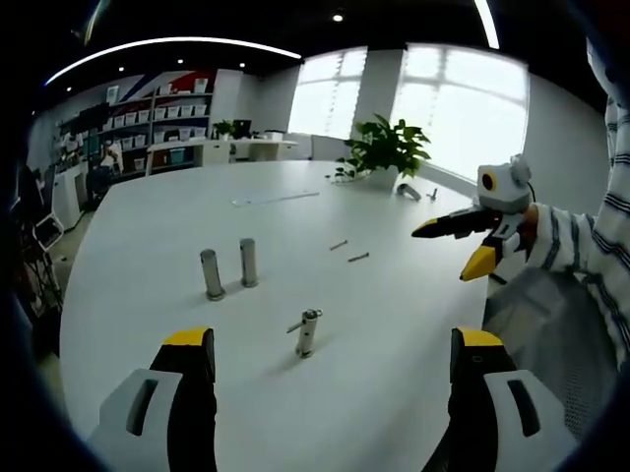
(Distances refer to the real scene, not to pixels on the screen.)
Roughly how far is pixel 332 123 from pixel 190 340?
371.1 cm

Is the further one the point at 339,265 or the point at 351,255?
the point at 351,255

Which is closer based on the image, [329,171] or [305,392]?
[305,392]

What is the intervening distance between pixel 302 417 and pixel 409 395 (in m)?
0.11

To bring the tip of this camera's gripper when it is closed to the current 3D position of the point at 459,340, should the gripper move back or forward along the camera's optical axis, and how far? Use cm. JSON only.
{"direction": "back", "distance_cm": 3.6}

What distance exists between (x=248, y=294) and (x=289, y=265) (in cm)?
8.9

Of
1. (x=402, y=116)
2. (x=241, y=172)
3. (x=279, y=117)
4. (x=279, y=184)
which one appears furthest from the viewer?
(x=279, y=117)

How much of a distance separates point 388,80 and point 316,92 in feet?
5.16

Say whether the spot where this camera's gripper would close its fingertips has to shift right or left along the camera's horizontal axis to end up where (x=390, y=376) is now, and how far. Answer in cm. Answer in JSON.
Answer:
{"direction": "right", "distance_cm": 6.1}

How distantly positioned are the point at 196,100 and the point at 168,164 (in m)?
1.59

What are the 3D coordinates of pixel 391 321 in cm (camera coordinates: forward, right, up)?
(25.5, 8.2, -10.7)

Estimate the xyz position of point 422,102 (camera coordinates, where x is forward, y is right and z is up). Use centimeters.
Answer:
(203.3, 118.9, 175.8)

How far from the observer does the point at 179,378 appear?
5.03 inches

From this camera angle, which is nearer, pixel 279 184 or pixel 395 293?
pixel 395 293

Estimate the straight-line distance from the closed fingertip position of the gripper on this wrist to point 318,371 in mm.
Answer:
97

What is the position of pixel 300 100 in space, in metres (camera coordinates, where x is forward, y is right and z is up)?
(3.500, -0.575, 2.828)

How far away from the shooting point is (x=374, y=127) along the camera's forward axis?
83.8cm

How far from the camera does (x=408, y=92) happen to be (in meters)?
2.11

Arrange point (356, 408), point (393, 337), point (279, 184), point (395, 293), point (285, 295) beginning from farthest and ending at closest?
1. point (279, 184)
2. point (395, 293)
3. point (285, 295)
4. point (393, 337)
5. point (356, 408)

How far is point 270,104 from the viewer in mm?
4112

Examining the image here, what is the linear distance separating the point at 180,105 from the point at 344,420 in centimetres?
534.4

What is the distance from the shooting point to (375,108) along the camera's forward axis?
96.26 inches

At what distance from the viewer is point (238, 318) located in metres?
0.21

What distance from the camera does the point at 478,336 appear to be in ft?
0.25

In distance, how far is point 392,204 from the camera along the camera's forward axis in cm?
75.5

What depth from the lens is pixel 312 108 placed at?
10.992 ft

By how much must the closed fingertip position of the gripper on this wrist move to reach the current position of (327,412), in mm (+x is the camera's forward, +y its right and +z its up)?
(25, -5, -95)
